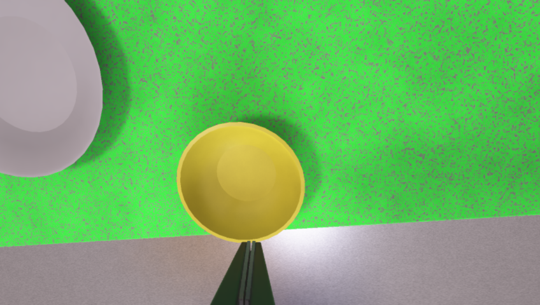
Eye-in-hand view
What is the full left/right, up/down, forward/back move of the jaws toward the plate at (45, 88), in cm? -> 19.5 left / 7.1 up / 12.8 forward
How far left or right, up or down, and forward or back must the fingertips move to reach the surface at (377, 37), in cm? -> 9.2 right / 11.1 up / 11.1 forward
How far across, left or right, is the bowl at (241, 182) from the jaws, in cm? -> 1.9 left
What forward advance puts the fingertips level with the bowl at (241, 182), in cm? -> 11.0
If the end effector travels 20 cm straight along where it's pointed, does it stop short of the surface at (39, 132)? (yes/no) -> no
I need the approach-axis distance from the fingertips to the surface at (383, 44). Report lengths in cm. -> 11.1
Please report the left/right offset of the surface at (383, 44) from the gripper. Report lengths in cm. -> 9.8 right
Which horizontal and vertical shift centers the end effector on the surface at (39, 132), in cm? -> 21.1 left / 3.0 up
